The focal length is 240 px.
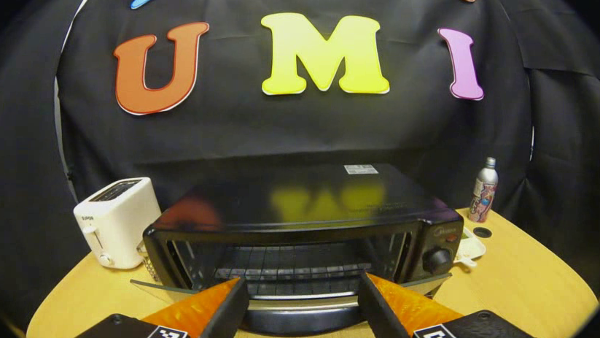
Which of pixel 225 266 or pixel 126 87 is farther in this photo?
pixel 126 87

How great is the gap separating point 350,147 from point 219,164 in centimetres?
33.0

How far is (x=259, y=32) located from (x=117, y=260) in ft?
2.179

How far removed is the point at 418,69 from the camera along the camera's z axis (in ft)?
1.803

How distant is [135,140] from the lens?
1.671 feet

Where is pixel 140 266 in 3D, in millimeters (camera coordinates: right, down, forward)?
(-314, 206, 337)

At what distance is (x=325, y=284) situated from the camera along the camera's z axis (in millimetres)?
278

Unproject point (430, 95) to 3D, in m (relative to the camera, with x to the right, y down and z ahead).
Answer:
(0.370, -0.244, 0.564)

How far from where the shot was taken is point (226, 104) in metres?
0.530

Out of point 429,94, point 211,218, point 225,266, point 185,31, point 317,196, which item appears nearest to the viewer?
point 211,218

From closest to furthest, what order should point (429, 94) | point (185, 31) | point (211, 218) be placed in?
1. point (211, 218)
2. point (185, 31)
3. point (429, 94)

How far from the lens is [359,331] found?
0.222 meters

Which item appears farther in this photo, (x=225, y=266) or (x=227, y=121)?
(x=227, y=121)

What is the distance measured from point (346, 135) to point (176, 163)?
0.441 m

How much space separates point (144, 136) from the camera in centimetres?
51.3

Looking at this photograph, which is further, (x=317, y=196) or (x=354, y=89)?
(x=354, y=89)

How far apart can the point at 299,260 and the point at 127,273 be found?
13.27 inches

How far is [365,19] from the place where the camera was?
514mm

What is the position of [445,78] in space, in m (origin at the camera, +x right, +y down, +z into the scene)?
(0.431, -0.319, 0.554)

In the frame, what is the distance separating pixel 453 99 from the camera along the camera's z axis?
56.7cm

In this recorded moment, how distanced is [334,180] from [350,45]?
1.525ft

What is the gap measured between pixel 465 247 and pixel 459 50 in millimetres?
665

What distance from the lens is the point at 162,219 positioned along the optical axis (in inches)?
7.90
